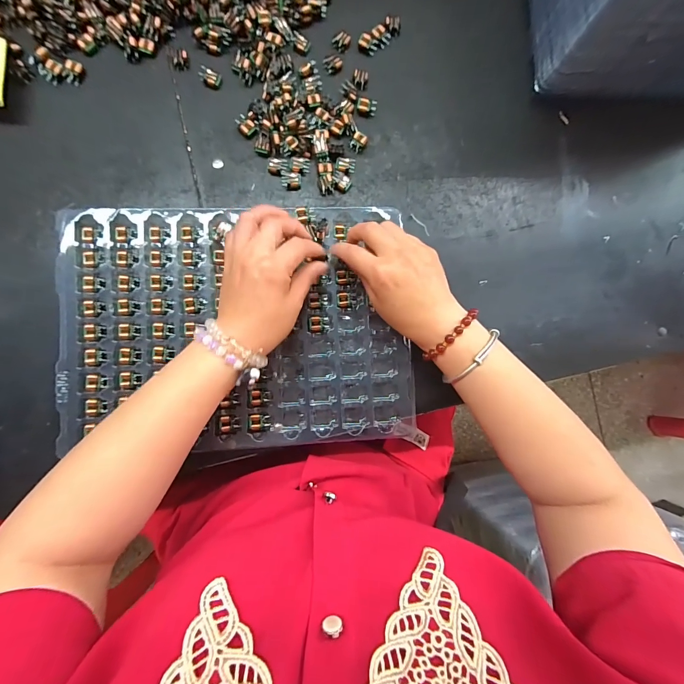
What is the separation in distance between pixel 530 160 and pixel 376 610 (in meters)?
0.453

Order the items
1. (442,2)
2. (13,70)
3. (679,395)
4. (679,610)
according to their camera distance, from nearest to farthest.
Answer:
1. (679,610)
2. (13,70)
3. (442,2)
4. (679,395)

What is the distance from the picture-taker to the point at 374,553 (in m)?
0.211

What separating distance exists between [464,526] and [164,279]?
80.7 centimetres

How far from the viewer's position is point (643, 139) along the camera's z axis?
1.263ft

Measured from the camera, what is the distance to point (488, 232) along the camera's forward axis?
0.367 metres

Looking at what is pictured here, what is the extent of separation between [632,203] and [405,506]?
440mm

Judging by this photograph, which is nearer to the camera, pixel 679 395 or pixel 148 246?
pixel 148 246

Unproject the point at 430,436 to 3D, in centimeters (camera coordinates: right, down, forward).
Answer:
(12.9, 13.8, 47.8)

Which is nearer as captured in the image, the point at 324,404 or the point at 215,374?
the point at 215,374

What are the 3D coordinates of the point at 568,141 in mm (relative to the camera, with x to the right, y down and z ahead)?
(263, -233, 380)

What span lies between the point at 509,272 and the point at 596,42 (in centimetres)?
21.9

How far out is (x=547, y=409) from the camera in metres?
0.262

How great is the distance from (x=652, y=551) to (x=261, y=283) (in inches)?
12.47

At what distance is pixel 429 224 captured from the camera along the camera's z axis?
1.183 ft

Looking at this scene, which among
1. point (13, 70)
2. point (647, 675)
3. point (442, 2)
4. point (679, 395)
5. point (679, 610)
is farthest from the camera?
point (679, 395)

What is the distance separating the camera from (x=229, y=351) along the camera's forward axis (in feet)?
0.834

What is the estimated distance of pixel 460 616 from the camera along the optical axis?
0.578 feet

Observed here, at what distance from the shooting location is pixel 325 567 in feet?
0.649

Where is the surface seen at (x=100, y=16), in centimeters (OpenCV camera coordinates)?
(-24.1, -32.4, 32.6)

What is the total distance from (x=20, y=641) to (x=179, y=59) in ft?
1.545

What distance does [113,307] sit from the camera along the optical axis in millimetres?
318

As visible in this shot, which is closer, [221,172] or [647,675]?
[647,675]
